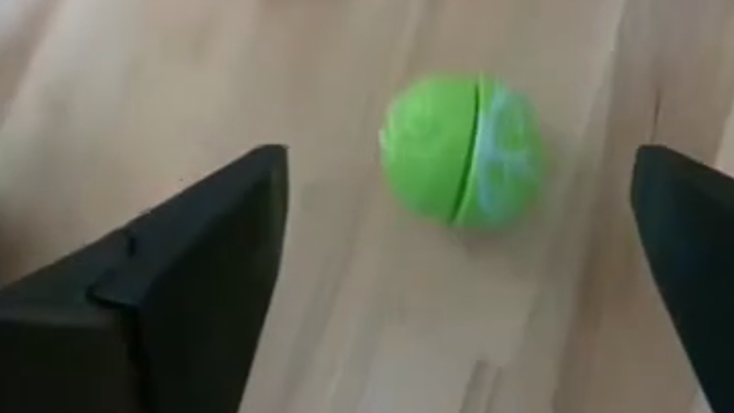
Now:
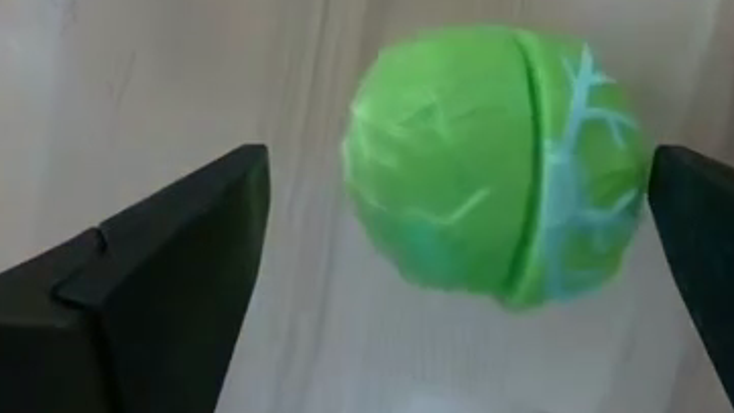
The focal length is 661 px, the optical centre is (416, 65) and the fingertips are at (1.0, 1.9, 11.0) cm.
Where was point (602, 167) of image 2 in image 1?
[509, 132]
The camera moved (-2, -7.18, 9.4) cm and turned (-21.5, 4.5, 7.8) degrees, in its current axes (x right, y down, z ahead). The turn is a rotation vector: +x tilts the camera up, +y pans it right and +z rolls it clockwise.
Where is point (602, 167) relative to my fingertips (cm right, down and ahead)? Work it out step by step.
In image 1: (509, 132)
Lens distortion: small
With the camera's turn undone = (509, 132) rotated by (21.5, -4.5, -7.8) degrees = (450, -130)
Shift in y = -130 - 167 = -297 px
Pixels from centre = -130 - 65 = -195 px
Depth = (focal length * move down - pixels from centre * move ahead) / shift = (661 * (-7.18) - (-195) * 9.4) / (-297) = (-4745.98 - (-1833)) / (-297) = -2912.98 / (-297) = 9.8 cm
Right of the camera = (x - centre x) * depth / focal length = (602 - 416) * 9.8 / 661 = 2.8 cm
Down from the camera = (y - centre y) * depth / focal length = (167 - 65) * 9.8 / 661 = 1.5 cm
From the fingertips = (right, down, depth) - fingertips = (2.8, 1.5, 9.8) - (1.0, 1.9, 11.0) = (1.8, -0.4, -1.2) cm
Between the fingers? yes
